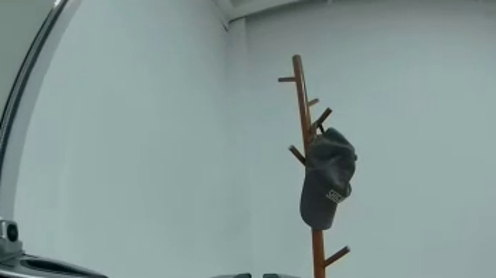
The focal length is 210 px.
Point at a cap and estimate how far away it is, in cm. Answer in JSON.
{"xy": [332, 157], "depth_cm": 50.5}
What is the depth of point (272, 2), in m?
1.330
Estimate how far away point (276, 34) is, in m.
1.399
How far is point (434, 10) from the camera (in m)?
1.040
